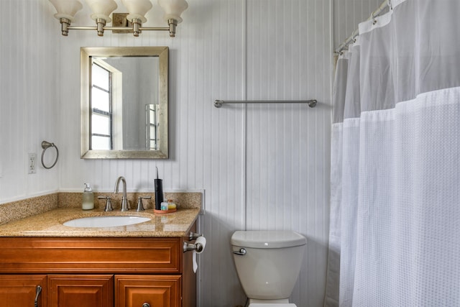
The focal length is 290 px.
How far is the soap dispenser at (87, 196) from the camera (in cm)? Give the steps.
Edges: (88, 183), (88, 210)
True size ≈ 16.1 cm
Size in pixels = 210 − 183 = 27 px
Distance from the camera = focal length × true size / size in pixels = 290 × 16.1 / 27 = 172.9 cm
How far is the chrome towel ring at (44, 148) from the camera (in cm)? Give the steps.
Edges: (49, 141), (48, 169)
True size ≈ 16.1 cm
Size in pixels = √((49 − 48)² + (169 − 141)²) = 28 px
Distance from the camera = focal length × true size / size in pixels = 290 × 16.1 / 28 = 166.8 cm
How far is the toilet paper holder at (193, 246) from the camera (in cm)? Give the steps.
Edges: (183, 242), (206, 242)
True size ≈ 10.3 cm
Size in pixels = 206 − 183 = 23 px
Distance from the camera = focal length × true size / size in pixels = 290 × 10.3 / 23 = 129.9 cm
